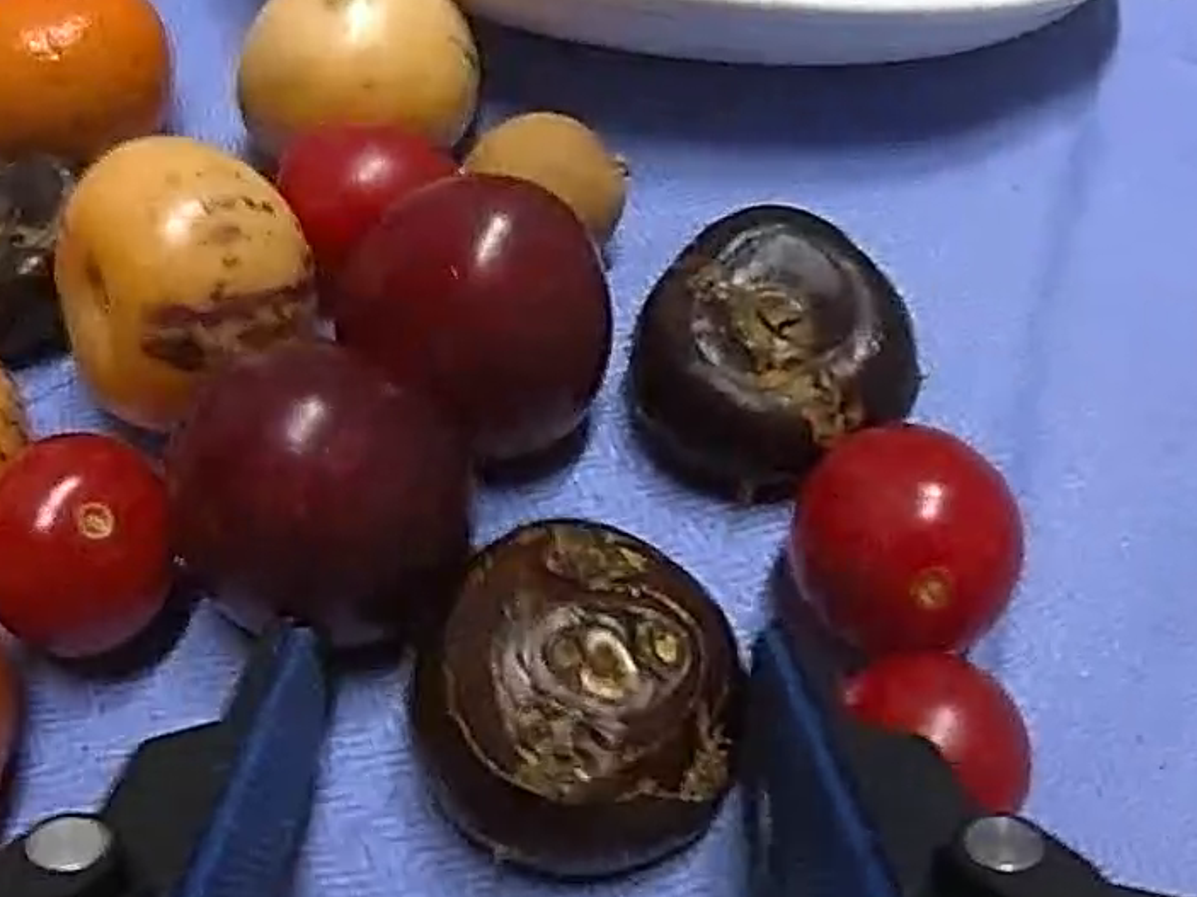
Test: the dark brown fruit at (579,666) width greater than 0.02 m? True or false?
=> true
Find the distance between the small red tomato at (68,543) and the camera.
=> About 12.2 cm from the camera.
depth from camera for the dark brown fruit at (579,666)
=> I'd say 11.3 cm.
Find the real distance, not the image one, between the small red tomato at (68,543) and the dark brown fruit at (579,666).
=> My estimate is 6.5 cm.
